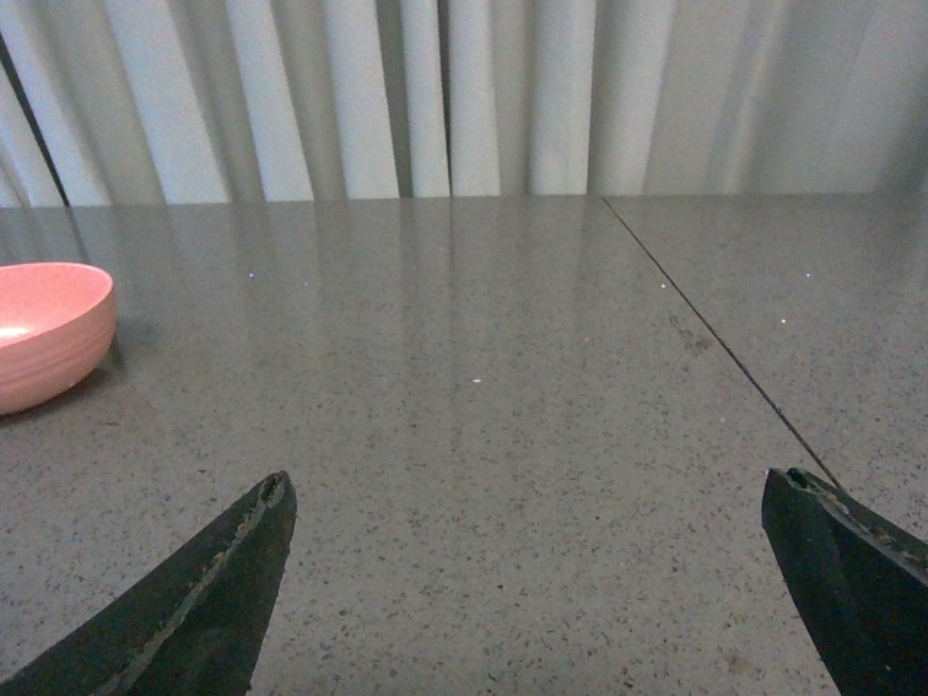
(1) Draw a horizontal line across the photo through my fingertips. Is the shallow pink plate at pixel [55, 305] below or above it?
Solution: above
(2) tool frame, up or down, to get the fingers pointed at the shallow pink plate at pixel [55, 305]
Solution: down
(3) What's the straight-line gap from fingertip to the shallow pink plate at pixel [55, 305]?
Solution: 404mm
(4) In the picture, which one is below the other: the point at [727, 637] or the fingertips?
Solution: the point at [727, 637]
